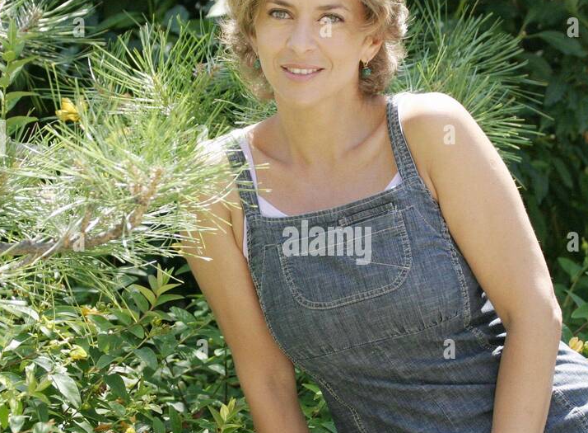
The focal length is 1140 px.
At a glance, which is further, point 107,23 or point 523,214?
point 107,23

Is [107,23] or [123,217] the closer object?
[123,217]

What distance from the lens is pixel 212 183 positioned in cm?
144

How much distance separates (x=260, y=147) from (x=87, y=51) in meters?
0.81

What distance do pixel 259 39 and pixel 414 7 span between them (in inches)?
39.7

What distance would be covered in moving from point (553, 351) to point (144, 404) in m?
0.71

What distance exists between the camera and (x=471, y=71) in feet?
7.71

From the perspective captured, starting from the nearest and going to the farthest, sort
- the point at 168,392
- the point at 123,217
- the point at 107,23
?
the point at 123,217
the point at 168,392
the point at 107,23

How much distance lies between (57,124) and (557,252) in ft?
4.39

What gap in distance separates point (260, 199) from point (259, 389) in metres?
0.31

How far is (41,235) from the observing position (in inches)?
55.9

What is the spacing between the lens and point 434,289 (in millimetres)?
1792

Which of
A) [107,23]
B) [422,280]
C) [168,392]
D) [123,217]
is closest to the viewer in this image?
[123,217]

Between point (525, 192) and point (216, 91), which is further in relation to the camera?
point (525, 192)

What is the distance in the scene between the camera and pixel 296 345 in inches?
71.5

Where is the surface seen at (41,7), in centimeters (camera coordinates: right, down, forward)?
(-45, -37, 208)

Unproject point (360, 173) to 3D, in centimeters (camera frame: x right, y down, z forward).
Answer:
(11, -7, 188)

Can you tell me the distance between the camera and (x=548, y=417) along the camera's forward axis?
1821 mm

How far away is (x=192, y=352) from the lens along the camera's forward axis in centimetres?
217

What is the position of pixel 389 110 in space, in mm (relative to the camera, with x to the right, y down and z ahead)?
(158, -176, 1896)

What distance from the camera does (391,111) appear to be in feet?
6.20

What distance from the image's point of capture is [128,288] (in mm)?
2256

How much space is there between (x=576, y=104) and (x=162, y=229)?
5.16ft
